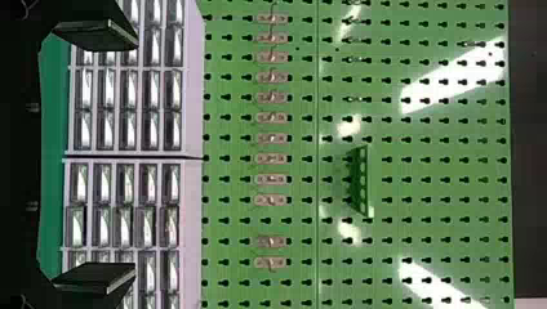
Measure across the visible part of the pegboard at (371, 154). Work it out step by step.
Actual span ~ 75.4 cm
Opposite edges: (205, 154), (508, 154)
Span in the image = 508 - 205 = 303 px
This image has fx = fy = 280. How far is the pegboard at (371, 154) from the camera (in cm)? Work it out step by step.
Distance from the camera = focal length * actual span / span in the image = 280 * 75.4 / 303 = 69.7 cm
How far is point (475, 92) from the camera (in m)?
0.696
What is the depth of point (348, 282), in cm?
68.2
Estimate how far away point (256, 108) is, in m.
0.676
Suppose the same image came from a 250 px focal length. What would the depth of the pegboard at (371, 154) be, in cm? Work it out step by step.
Distance from the camera = focal length * actual span / span in the image = 250 * 75.4 / 303 = 62.2 cm
